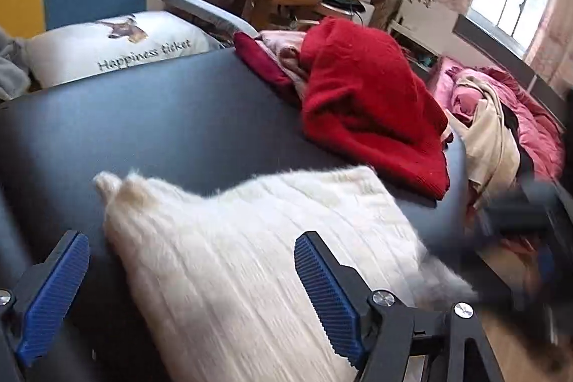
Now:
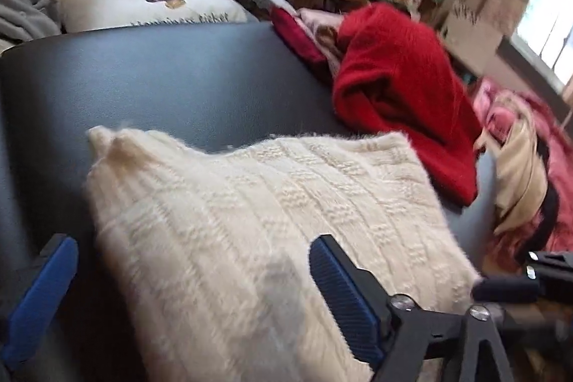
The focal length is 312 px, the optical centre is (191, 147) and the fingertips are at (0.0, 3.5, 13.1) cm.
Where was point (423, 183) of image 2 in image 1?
[389, 206]
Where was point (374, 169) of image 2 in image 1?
[346, 197]
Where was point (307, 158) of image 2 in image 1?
[288, 193]
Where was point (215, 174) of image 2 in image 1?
[213, 216]
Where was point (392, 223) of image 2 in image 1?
[366, 243]
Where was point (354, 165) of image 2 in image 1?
[329, 195]
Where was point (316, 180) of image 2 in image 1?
[299, 212]
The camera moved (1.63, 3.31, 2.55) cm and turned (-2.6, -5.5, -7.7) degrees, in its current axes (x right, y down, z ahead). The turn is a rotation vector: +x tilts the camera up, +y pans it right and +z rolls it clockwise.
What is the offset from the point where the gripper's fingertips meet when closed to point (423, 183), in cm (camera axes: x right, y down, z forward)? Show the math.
Same point in image 1: (389, 206)
Lens distortion: too large to triangulate
Depth by eye ~ 18.0 cm
Right of the camera ~ 16.9 cm
Down from the camera ~ 2.6 cm
Offset = (right, down, depth) - fingertips = (16.9, 2.6, 18.0) - (0.0, 3.5, 13.1) = (16.9, -0.9, 4.9) cm
Would the fingertips close on that exact spot? no
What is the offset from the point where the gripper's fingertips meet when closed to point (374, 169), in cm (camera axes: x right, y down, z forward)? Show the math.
Same point in image 1: (346, 197)
Lens distortion: too large to triangulate
Depth by eye ~ 19.4 cm
Right of the camera ~ 13.0 cm
Down from the camera ~ 1.5 cm
Offset = (right, down, depth) - fingertips = (13.0, 1.5, 19.4) - (0.0, 3.5, 13.1) = (13.0, -2.0, 6.3) cm
Would the fingertips close on that exact spot? no
